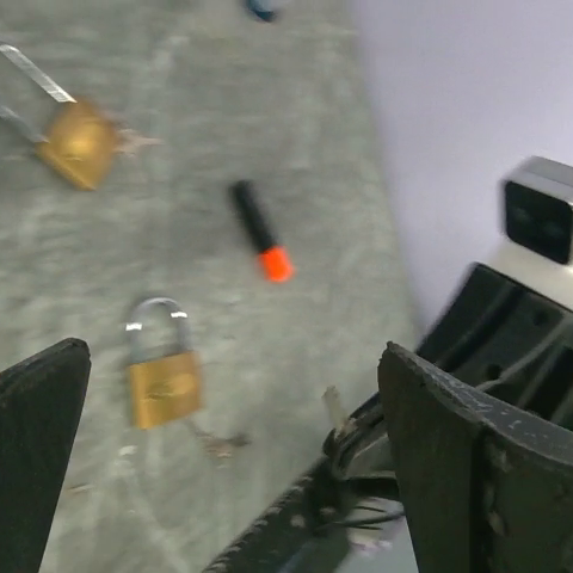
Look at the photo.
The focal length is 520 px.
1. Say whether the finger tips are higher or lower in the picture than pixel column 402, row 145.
The finger tips are lower in the picture.
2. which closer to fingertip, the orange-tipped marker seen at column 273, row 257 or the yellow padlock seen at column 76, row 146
The closer one is the yellow padlock.
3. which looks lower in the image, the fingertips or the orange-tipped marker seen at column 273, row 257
In the image, the fingertips appear lower than the orange-tipped marker seen at column 273, row 257.
